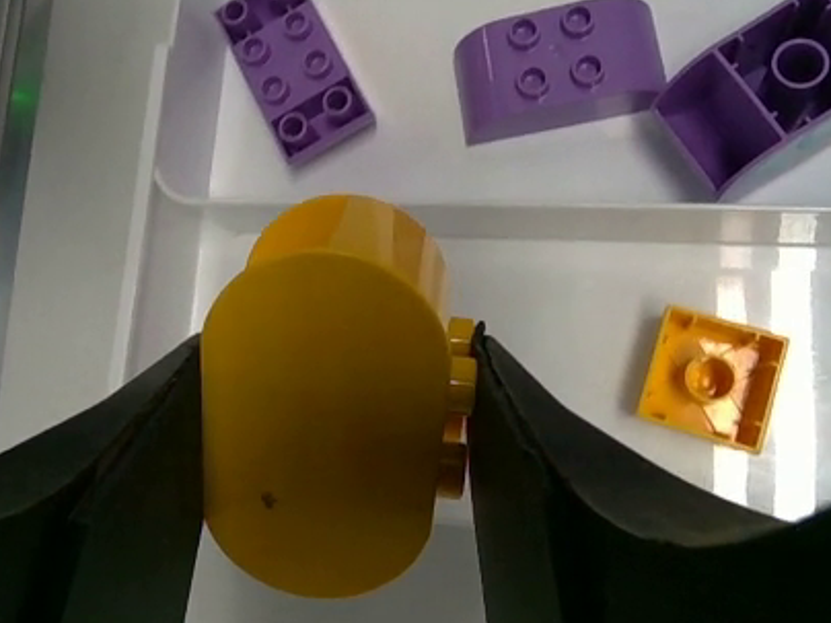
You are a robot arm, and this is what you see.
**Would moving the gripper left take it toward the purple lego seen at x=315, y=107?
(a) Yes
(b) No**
a

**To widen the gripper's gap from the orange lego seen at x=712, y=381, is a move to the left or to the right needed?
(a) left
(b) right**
a

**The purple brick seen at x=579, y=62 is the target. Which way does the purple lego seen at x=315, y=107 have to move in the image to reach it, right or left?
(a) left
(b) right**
b

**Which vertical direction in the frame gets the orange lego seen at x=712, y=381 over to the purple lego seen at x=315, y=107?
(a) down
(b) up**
b

